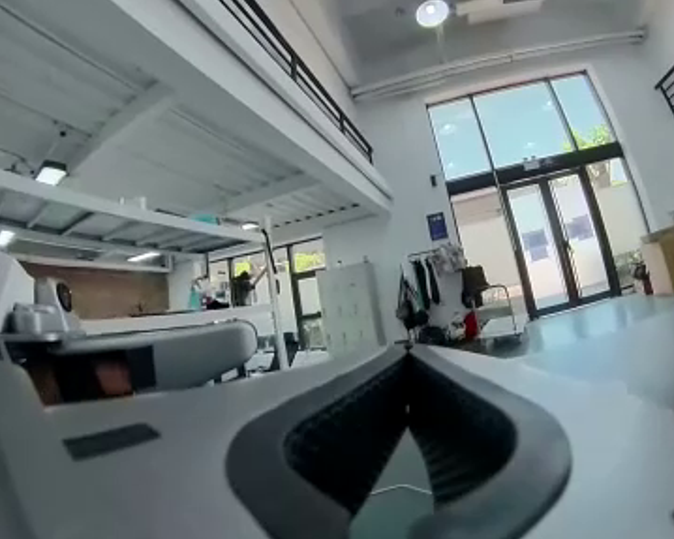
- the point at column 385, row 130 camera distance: 15.6 feet
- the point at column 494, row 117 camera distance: 13.7 feet
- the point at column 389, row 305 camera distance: 15.4 feet
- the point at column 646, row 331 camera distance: 2.3 feet
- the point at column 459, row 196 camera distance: 14.7 feet
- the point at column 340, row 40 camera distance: 12.4 feet
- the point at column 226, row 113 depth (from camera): 5.7 feet
